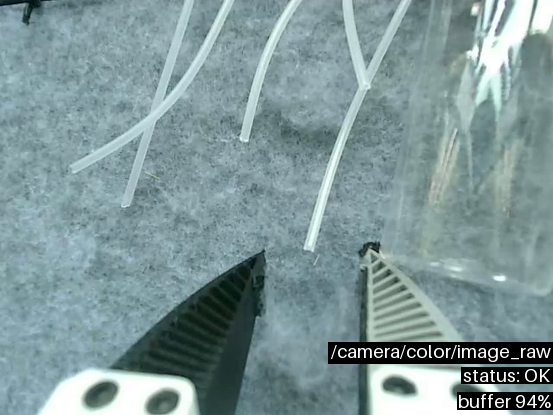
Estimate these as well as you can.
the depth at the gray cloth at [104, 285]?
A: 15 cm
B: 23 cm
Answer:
A
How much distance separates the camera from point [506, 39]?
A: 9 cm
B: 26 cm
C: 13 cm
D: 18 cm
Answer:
C
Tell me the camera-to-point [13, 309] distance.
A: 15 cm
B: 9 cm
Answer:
A
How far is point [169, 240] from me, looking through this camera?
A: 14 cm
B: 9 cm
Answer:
A
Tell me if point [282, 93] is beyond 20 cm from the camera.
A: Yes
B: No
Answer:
B
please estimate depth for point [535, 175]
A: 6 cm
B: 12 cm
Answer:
B
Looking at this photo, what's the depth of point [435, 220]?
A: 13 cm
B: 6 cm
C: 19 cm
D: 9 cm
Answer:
A
